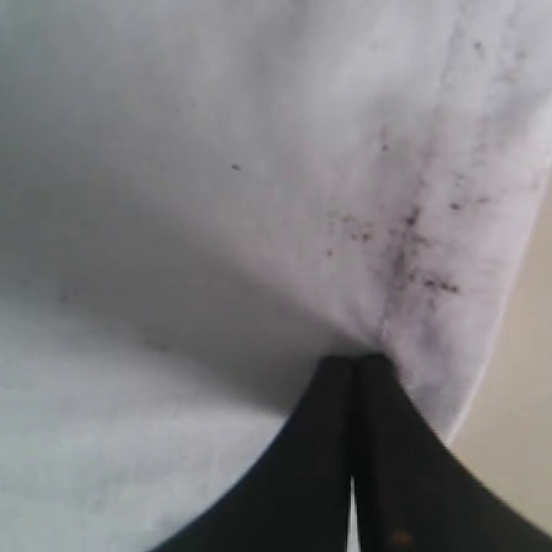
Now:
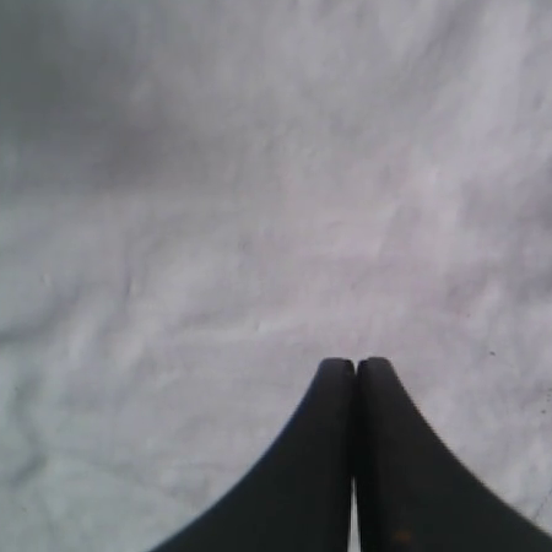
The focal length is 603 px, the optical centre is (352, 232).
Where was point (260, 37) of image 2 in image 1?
out of view
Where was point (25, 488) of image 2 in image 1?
out of view
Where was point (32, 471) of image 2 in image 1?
out of view
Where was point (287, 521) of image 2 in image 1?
on the gripper
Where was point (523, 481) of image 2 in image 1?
hidden
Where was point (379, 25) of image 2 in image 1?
out of view
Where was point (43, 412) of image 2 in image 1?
out of view
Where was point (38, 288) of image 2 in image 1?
out of view
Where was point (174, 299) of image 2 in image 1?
out of view
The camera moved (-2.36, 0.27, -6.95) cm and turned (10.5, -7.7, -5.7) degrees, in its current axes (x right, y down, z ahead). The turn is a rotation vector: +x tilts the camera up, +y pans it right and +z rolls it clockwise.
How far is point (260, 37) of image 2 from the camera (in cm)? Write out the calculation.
In image 1: out of view, so can't triangulate
Depth by eye ≈ 16.5 cm
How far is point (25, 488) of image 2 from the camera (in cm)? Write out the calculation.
In image 1: out of view, so can't triangulate
Depth by eye ≈ 24.1 cm
